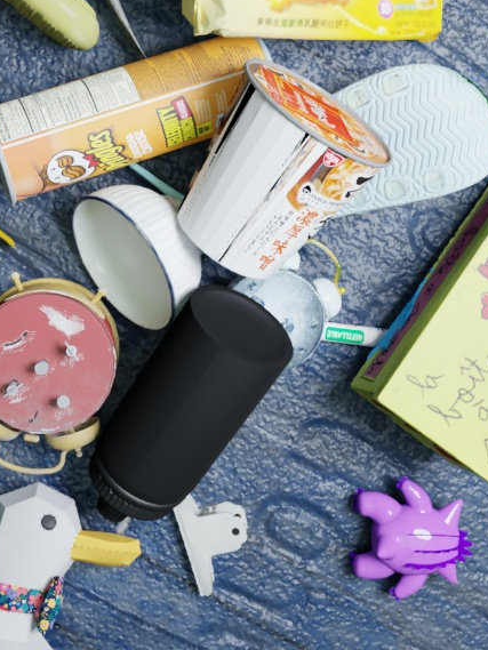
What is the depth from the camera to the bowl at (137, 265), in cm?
81.4
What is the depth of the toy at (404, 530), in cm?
86.3
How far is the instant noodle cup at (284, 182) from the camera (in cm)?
75.5
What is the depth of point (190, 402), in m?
0.761
